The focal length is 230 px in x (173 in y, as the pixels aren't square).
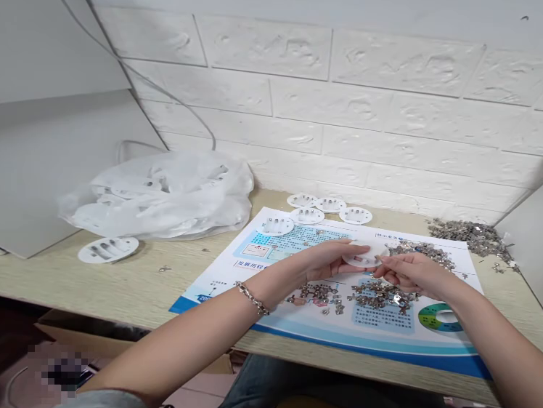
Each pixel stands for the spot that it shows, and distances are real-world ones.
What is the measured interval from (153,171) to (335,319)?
18.85 inches

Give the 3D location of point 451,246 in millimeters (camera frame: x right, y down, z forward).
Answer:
(344, 105, 367)

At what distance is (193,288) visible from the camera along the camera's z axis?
1.144 feet

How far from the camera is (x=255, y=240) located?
1.396 ft

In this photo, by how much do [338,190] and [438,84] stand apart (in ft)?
0.97

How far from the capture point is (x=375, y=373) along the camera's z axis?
208mm

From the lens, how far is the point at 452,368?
0.20 m

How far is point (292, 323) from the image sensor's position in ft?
0.90

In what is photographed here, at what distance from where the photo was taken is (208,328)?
237mm

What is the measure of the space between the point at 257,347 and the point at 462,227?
0.49 m

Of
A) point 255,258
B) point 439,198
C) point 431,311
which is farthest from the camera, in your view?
point 439,198

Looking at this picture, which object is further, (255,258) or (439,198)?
(439,198)

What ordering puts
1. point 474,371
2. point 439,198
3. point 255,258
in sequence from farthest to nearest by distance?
point 439,198 → point 255,258 → point 474,371

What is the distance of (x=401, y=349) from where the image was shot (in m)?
0.22

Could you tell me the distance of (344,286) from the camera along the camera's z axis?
0.32 meters

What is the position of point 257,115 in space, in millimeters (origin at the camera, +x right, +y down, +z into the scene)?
(-19, -209, 477)

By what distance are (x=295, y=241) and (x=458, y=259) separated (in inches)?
12.08

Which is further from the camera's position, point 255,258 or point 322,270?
point 255,258

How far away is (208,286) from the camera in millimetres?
350

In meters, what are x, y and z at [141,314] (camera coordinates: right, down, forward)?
(-0.162, 0.189, 0.328)

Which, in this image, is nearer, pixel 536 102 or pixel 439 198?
pixel 536 102

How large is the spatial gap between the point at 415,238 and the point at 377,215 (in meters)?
0.11

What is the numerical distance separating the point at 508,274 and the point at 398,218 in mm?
245
